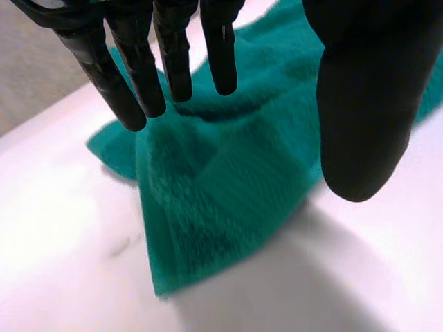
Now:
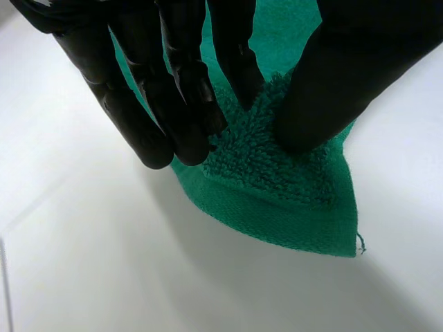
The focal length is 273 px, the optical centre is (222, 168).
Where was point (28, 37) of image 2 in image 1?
[47, 129]
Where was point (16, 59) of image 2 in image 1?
[28, 149]
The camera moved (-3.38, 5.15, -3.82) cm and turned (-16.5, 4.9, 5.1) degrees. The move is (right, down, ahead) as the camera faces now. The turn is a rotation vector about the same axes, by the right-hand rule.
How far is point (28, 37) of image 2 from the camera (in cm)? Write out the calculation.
In image 1: (47, 129)
Lens distortion: small
With the camera's turn undone = (47, 129) rotated by (16.5, -4.9, -5.1) degrees = (-12, 57)
Shift in x = -12 - 28 = -40 px
Pixels from centre = -12 - 222 = -234 px
Depth = (focal length × move right - pixels from centre × move ahead) / shift = (273 × (-3.38) - (-234) × (-3.82)) / (-40) = (-922.74 - 893.88) / (-40) = -1816.62 / (-40) = 45.4 cm
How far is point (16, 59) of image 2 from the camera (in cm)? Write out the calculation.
In image 1: (28, 149)
Lens distortion: small
With the camera's turn undone = (28, 149) rotated by (16.5, -4.9, -5.1) degrees = (-27, 83)
Shift in x = -27 - 16 = -43 px
Pixels from centre = -27 - 222 = -249 px
Depth = (focal length × move right - pixels from centre × move ahead) / shift = (273 × (-3.38) - (-249) × (-3.82)) / (-43) = (-922.74 - 951.18) / (-43) = -1873.92 / (-43) = 43.6 cm
